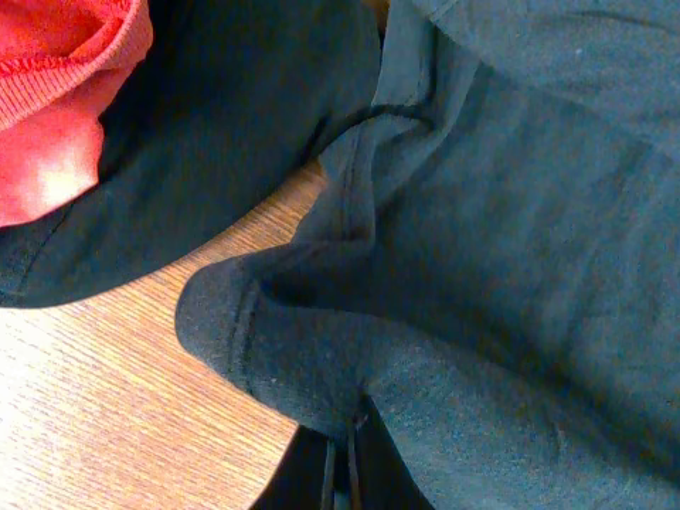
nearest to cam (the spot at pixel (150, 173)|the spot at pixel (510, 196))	The spot at pixel (150, 173)
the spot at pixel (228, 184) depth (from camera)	18.1 cm
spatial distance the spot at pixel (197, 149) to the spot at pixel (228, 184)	1.7 cm
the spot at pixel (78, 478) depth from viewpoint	18.6 cm
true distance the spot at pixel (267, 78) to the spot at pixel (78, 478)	17.7 cm
